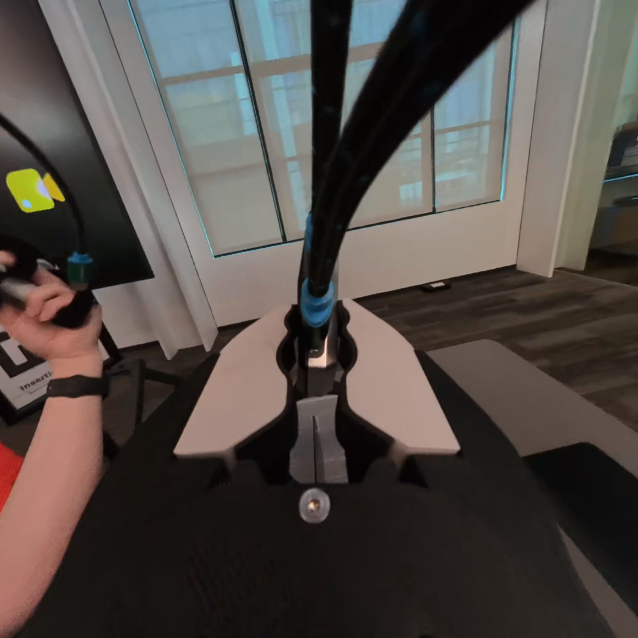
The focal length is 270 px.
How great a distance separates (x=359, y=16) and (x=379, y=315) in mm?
2400

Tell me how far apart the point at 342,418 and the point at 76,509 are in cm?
40.5

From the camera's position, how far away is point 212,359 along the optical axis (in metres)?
0.091

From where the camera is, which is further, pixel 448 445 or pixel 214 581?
pixel 448 445

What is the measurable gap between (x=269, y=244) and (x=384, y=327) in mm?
2690

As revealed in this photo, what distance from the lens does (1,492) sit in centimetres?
120.3

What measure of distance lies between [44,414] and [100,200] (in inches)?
41.28

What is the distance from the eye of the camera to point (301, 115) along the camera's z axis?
230.1 centimetres

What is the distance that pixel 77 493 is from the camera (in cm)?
30.1

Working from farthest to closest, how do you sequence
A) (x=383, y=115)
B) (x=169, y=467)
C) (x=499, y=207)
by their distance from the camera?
(x=499, y=207) > (x=169, y=467) > (x=383, y=115)

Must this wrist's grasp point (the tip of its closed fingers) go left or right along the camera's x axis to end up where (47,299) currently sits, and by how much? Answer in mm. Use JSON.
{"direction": "left", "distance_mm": 313}

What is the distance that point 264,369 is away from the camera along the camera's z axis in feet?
0.283

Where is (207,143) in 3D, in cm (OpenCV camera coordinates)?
(-95.0, -150.1, 228.7)

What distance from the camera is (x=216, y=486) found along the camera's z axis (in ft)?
0.197

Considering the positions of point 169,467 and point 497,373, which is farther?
point 497,373

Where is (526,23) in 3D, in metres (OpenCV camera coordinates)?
(1.703, -2.423, 2.196)

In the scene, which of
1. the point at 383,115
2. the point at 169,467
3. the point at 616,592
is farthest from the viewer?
the point at 616,592

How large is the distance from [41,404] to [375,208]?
270.1 cm

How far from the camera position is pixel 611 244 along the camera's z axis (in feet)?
8.521

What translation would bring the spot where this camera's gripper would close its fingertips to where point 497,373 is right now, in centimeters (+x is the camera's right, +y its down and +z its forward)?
(33.4, 10.9, 35.4)

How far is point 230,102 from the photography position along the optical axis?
2204 millimetres

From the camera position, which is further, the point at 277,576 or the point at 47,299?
the point at 47,299

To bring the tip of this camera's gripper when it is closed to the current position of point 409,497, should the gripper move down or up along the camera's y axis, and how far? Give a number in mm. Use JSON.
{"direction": "down", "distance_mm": 41}

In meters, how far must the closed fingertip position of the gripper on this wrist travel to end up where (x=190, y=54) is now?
2.967

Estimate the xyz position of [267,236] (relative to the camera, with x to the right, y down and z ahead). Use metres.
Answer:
(-0.502, -0.807, 2.615)

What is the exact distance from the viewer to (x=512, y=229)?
2.835 meters

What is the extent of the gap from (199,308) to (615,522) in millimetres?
2607
